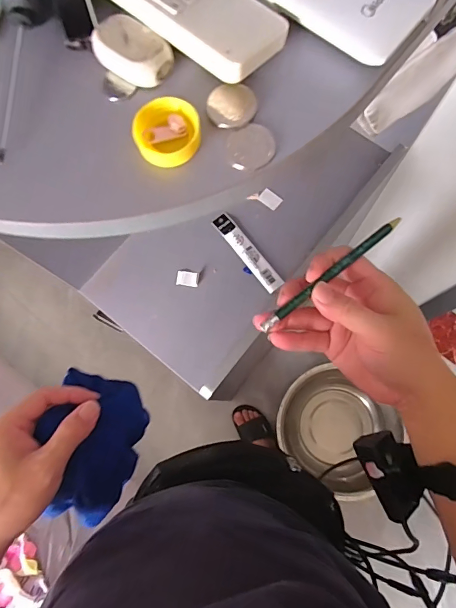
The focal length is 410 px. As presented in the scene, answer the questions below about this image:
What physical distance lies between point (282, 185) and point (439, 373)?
47.7 centimetres

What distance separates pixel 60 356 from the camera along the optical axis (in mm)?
1435

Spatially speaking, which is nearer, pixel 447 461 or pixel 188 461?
pixel 447 461

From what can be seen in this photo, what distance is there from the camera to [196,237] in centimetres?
67.7

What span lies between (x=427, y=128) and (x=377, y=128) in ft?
0.936

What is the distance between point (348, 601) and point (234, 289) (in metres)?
0.438

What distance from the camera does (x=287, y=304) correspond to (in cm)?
30.4

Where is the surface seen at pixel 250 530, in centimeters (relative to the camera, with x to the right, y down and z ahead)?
(1.9, 18.8, 33.5)

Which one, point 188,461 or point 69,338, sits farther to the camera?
point 69,338

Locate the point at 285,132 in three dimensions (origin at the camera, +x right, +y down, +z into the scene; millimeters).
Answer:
(28, -83, 198)

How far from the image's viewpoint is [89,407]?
0.350 meters

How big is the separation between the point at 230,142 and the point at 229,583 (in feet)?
0.880

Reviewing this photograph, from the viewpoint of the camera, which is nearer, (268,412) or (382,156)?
(382,156)

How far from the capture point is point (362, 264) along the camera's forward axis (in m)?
0.316

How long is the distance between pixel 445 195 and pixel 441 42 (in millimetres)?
452

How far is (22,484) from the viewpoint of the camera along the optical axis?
1.022ft

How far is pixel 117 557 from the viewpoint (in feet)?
1.049

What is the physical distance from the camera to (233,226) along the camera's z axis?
68.1cm

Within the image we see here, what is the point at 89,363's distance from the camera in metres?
1.427

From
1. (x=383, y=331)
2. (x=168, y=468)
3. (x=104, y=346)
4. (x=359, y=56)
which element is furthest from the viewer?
(x=104, y=346)

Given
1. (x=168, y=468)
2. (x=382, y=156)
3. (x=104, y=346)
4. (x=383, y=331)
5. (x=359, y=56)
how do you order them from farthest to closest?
(x=104, y=346)
(x=382, y=156)
(x=168, y=468)
(x=383, y=331)
(x=359, y=56)

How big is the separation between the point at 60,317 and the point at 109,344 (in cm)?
20.0

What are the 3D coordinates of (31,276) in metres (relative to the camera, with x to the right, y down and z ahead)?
(-0.689, -0.096, 1.441)
